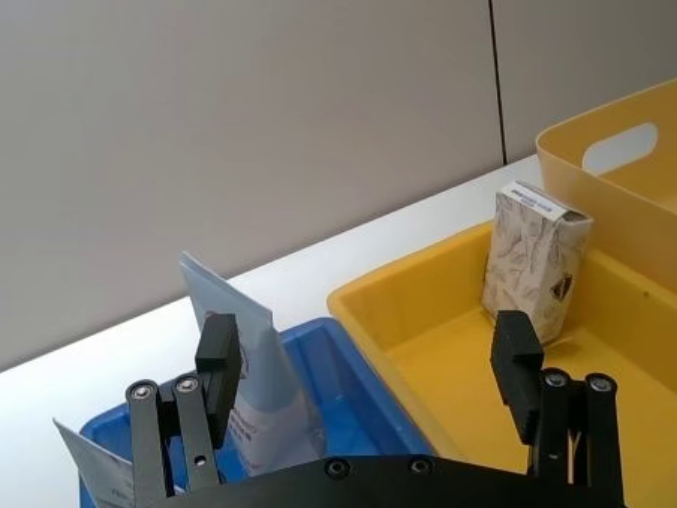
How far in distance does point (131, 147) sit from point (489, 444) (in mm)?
371

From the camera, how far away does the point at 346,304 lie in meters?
0.420

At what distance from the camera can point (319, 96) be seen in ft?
1.851

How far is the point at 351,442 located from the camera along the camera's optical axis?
394mm

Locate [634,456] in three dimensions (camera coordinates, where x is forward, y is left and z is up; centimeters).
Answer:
(34.7, -17.8, -12.1)

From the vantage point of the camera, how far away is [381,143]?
61.9 centimetres

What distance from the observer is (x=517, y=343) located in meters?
0.166

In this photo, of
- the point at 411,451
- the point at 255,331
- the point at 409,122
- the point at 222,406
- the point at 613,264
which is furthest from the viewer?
the point at 409,122

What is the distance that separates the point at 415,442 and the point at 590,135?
1.034ft

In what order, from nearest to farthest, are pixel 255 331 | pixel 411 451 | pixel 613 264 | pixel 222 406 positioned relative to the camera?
pixel 222 406 < pixel 255 331 < pixel 411 451 < pixel 613 264

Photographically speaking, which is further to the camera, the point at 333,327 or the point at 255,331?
the point at 333,327

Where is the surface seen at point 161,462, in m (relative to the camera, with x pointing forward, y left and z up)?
(0.139, 0.042, -0.050)

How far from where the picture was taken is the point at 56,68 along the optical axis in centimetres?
45.4

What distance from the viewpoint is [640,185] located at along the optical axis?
0.518 meters

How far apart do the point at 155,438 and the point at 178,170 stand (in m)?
0.420

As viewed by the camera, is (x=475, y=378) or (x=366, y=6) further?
(x=366, y=6)

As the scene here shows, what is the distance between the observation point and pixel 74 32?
0.449 m

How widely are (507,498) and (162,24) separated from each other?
0.464 meters

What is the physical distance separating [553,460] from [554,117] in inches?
25.41

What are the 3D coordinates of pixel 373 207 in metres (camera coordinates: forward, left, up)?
(0.654, -0.039, 0.051)

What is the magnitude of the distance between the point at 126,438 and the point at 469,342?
0.256 m

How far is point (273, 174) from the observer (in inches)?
22.82

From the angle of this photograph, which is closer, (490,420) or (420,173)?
(490,420)
